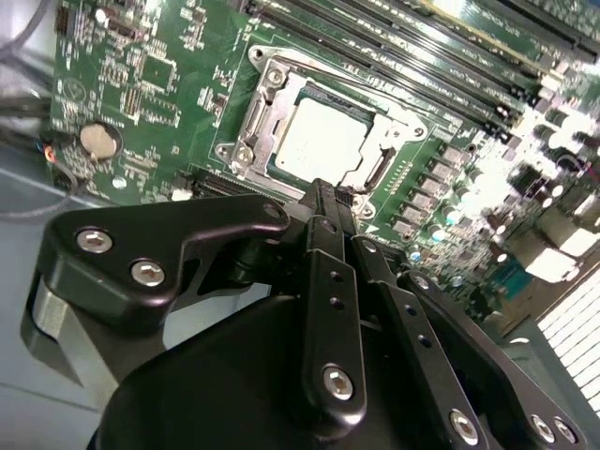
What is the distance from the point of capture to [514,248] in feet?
0.752

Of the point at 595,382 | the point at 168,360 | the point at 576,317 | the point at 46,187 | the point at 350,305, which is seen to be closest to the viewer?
the point at 168,360

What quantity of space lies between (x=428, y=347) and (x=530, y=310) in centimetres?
18.6

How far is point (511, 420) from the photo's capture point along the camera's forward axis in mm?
80

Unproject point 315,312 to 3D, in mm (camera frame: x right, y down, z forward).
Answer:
(3, 19, 77)

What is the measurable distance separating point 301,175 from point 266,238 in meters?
0.109

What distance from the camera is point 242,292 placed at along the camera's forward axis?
0.112 metres

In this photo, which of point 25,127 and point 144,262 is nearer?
point 144,262

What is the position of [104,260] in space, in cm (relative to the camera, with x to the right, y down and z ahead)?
(-3.6, 0.7, 6.8)

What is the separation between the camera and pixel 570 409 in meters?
0.186

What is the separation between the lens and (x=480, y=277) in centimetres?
25.2

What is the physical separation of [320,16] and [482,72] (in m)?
0.085

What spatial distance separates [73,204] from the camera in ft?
0.732

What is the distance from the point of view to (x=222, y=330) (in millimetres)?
73

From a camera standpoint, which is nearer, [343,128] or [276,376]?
[276,376]

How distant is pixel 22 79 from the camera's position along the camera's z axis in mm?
211

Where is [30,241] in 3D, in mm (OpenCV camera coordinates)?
(-138, 9, 188)

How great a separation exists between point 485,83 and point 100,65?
0.197 meters

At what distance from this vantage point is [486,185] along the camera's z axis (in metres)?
0.214

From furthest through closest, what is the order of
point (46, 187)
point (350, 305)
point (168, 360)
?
point (46, 187) → point (350, 305) → point (168, 360)

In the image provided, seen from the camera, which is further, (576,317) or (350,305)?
(576,317)

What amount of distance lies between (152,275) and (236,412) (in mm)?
30

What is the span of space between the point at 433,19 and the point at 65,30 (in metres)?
0.177
